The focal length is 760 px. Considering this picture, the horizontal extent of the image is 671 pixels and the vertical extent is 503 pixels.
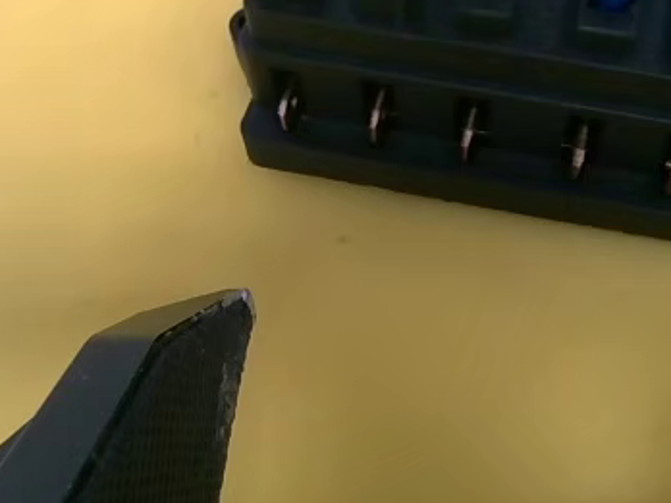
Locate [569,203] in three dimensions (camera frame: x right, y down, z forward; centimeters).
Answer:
(3.7, -0.8, 12.0)

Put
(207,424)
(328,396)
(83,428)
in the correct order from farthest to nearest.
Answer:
(328,396) → (207,424) → (83,428)

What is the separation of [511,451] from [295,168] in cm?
6.0

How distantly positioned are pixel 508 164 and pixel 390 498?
0.055 m

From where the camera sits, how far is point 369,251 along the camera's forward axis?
0.127m

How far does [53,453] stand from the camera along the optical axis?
0.210ft

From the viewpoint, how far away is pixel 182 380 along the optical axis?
80 mm

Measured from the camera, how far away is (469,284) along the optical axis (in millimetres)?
121

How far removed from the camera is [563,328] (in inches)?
4.52

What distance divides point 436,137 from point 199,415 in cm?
6.4

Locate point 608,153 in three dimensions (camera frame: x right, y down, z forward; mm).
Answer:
(43, -16, 117)

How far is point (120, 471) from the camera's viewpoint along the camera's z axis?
66mm

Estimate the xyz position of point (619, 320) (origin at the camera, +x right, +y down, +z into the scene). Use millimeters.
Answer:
(44, 11, 114)

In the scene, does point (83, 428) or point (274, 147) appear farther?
point (274, 147)

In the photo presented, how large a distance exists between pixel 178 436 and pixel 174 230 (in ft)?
0.197

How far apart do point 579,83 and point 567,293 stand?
3.3 cm

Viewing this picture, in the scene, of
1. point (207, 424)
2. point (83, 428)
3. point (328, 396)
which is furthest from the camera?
point (328, 396)

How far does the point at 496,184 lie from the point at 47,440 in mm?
79

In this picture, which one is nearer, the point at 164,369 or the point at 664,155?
the point at 164,369

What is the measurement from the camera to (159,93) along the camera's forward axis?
147 mm

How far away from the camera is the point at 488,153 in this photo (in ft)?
0.408

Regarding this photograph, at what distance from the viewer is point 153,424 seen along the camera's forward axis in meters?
0.072
